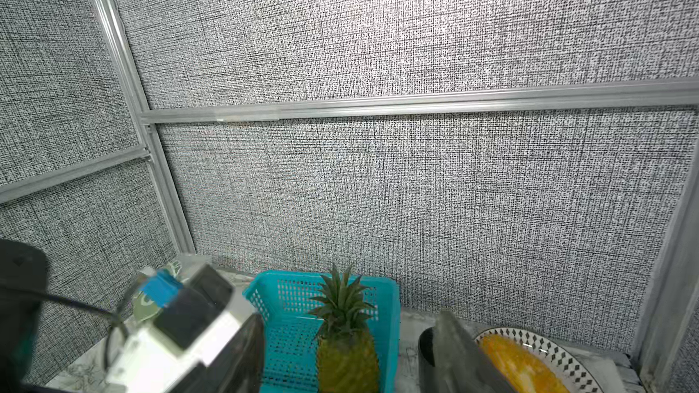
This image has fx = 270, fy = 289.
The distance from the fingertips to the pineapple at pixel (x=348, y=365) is 41 cm.
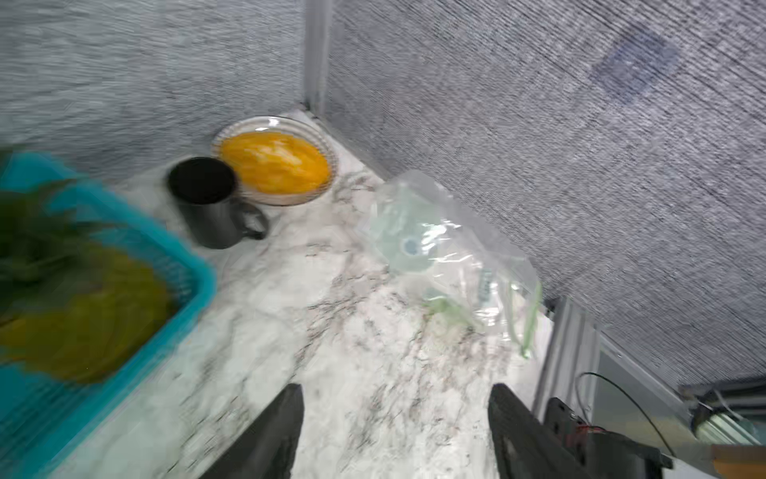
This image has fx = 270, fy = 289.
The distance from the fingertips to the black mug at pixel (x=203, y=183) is 38 cm.
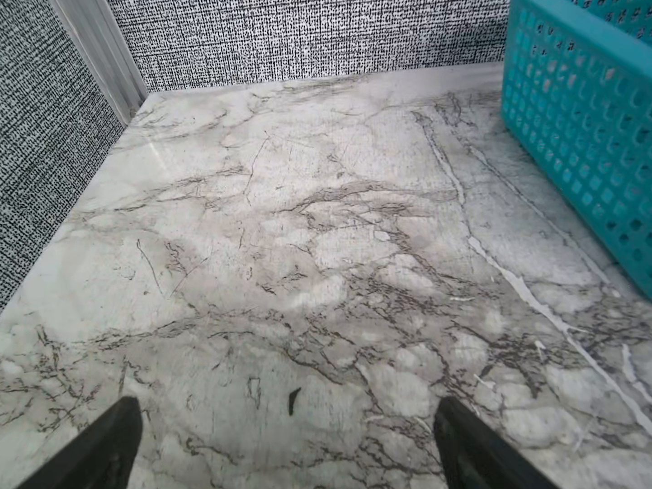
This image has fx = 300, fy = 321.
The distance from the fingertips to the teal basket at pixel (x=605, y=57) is 21 cm.
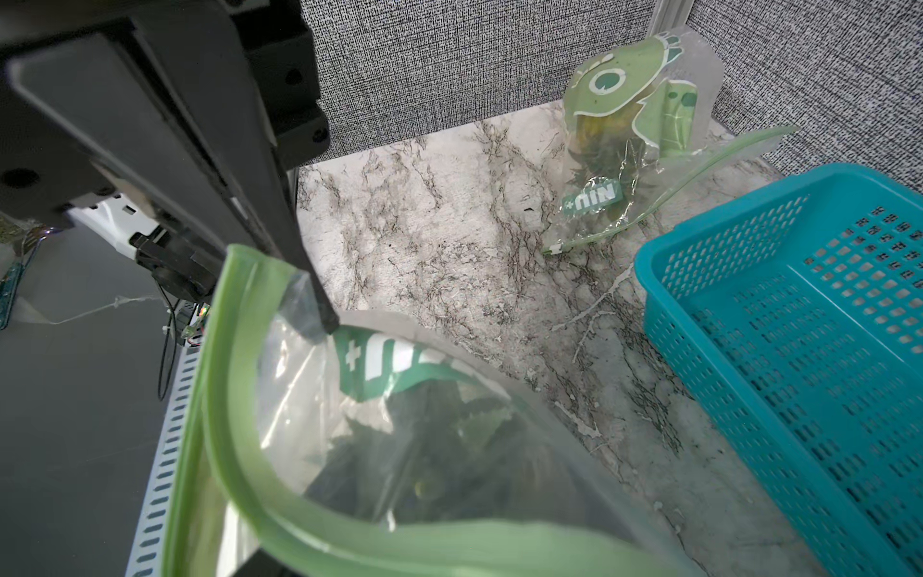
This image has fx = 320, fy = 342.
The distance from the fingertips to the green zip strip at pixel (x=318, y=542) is 5 cm.
